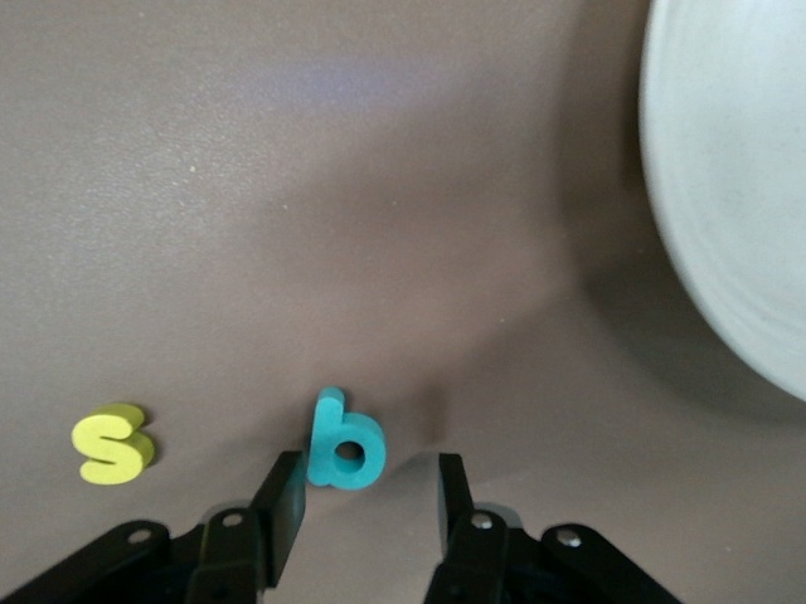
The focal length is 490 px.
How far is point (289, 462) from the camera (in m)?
0.149
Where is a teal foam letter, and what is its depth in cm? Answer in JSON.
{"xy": [336, 427], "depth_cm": 15.2}
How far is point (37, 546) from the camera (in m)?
0.166
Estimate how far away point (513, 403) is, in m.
0.162
